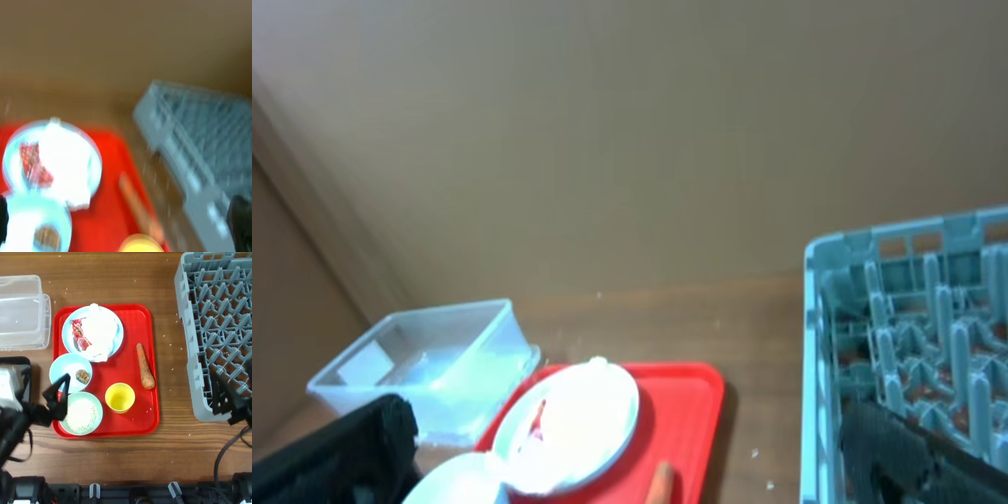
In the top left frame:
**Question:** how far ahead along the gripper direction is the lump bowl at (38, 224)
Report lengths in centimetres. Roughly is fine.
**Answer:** For the fingertips to be even with the lump bowl at (38, 224), the arm must advance 18 centimetres.

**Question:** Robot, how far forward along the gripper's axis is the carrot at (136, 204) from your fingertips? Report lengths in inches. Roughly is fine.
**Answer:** Counting only the direction the gripper points, the carrot at (136, 204) is ahead of the jaw tips by 10 inches.

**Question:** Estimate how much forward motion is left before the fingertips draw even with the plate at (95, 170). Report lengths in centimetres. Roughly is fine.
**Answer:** Only counting the approach direction, the plate at (95, 170) is forward of the fingertip plane by 31 centimetres.

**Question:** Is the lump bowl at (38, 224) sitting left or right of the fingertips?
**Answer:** In the photo, the lump bowl at (38, 224) is found to the left of the gripper.

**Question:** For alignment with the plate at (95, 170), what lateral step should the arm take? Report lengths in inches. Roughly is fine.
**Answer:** Taken left-right from the claw, the plate at (95, 170) is located 2 inches left.

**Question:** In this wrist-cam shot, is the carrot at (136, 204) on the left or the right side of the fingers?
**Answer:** Compared with the jaws, the carrot at (136, 204) is off to the right.

